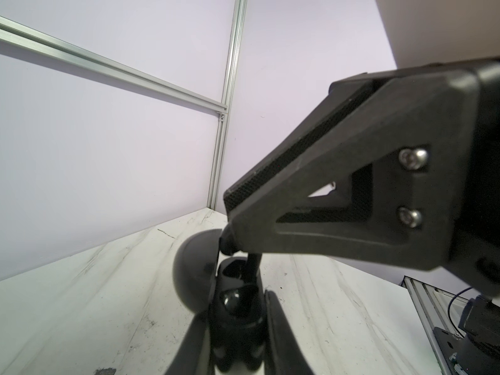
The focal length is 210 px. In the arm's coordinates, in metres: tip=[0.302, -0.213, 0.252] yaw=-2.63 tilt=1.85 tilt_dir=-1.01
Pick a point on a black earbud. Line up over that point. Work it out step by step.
Black earbud: pixel (253, 264)
Spot straight below the gripper: (241, 304)
Error right in the picture ≈ 0.002 m
Error up in the picture ≈ -0.001 m
Picture right, in the arm's axes = (cos(yaw), sin(yaw)) = (cos(-2.63), sin(-2.63)) = (-0.872, -0.490)
Picture up, in the arm's axes = (-sin(yaw), cos(yaw)) = (0.490, -0.872)
Move = error right × picture right + error up × picture up = 0.002 × (-0.872, -0.490) + (-0.001) × (0.490, -0.872) = (-0.002, 0.000) m
Goal = tip + move = (0.302, -0.213) + (-0.002, 0.000) = (0.300, -0.213) m
Distance to move = √((-0.002)² + 0.000²) = 0.002 m
Lined up before the move (within 0.02 m)? 0.002 < 0.02, so yes
